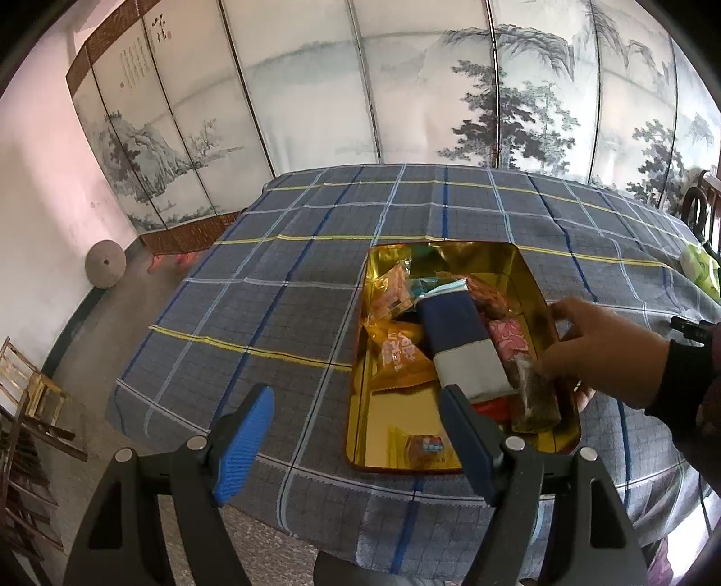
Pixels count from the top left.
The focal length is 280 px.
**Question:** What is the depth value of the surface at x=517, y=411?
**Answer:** 18 centimetres.

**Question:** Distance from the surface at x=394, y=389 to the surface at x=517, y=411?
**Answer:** 11 centimetres.

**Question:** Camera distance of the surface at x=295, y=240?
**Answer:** 44 centimetres.

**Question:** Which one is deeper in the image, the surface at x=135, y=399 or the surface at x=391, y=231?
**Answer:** The surface at x=391, y=231.

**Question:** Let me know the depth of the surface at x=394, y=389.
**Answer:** 25 centimetres.

